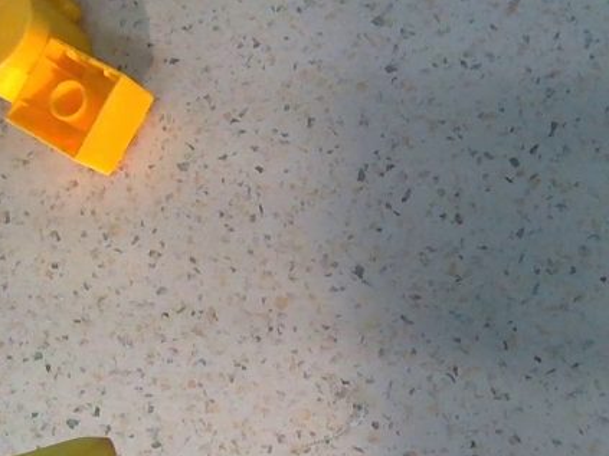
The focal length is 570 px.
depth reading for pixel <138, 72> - 21.1 centimeters.
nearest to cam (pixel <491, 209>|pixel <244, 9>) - Pixel <491, 209>.
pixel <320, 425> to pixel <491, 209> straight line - 8.5 centimeters.
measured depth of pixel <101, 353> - 19.7 centimeters.
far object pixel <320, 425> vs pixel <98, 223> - Pixel <98, 223>.
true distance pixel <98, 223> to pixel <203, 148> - 4.6 centimeters.
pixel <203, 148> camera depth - 19.9 centimeters.
